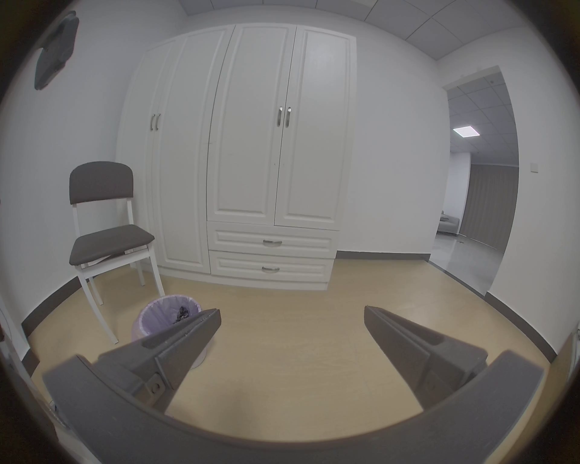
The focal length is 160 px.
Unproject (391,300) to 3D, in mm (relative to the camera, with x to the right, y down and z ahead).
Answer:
(737, 496, 964)

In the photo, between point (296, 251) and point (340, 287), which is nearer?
point (296, 251)

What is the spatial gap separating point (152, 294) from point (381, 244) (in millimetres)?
2104

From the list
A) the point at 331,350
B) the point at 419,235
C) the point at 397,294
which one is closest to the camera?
the point at 331,350

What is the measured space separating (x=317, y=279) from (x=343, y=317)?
297 millimetres

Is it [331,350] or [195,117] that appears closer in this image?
[331,350]

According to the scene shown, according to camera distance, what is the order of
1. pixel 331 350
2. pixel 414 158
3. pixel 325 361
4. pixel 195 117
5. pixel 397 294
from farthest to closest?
pixel 414 158, pixel 397 294, pixel 195 117, pixel 331 350, pixel 325 361

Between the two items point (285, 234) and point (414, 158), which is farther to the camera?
point (414, 158)

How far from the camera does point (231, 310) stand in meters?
0.795

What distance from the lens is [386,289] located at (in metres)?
1.095

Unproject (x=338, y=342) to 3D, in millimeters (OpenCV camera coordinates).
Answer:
(238, 535, 651)

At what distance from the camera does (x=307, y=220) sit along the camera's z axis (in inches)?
35.17

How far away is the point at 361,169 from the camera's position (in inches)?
53.64

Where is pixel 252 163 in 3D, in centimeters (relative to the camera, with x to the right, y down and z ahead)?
(-19.9, -36.4, 78.3)

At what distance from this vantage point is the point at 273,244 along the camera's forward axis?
0.917m

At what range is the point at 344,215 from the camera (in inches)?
58.66

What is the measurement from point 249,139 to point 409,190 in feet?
5.527

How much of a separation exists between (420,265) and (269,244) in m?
1.870

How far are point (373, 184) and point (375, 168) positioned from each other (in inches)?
6.35

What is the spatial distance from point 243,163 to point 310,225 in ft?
1.654

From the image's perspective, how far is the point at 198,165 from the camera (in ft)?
2.487

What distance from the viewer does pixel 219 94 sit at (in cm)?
64.5

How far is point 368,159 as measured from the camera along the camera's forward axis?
1.334 meters
